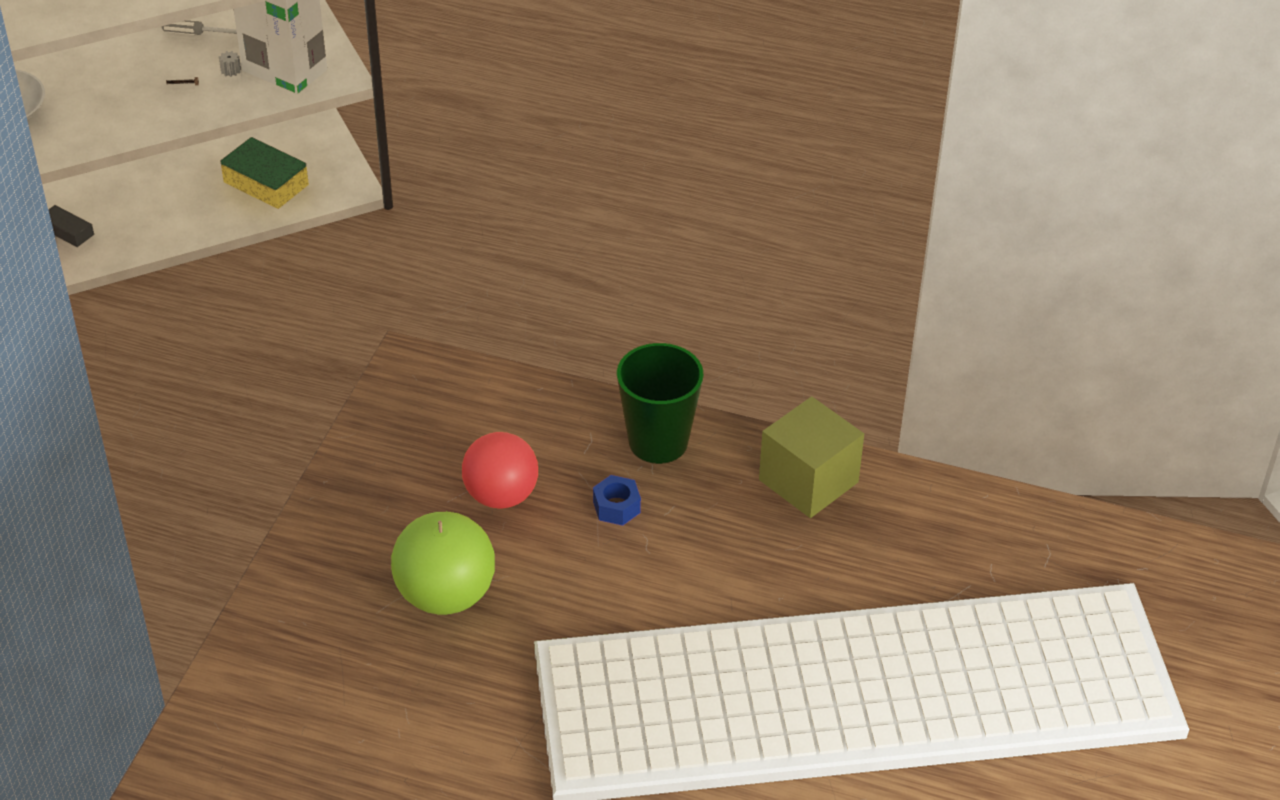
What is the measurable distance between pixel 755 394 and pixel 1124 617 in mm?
1252

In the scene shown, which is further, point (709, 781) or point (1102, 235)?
point (1102, 235)

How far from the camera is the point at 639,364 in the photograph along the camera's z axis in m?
1.668

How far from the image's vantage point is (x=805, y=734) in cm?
148.3

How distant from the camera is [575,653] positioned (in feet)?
5.029

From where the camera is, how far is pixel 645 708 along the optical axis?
1497 millimetres

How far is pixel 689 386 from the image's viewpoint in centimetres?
167.0

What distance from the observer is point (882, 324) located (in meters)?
2.877

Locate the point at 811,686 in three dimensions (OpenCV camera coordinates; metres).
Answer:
(0.118, 0.197, 1.515)

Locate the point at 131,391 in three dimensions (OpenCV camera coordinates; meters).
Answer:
(-0.641, -0.011, 2.774)

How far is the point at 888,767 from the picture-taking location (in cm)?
148.1

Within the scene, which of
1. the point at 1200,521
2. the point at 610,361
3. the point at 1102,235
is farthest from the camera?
the point at 610,361

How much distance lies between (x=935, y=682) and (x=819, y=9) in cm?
201.8

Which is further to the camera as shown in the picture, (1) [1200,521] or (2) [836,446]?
(1) [1200,521]

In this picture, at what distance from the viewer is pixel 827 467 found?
161.7 centimetres

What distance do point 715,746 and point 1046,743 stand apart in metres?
0.224

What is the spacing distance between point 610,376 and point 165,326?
1.920 feet

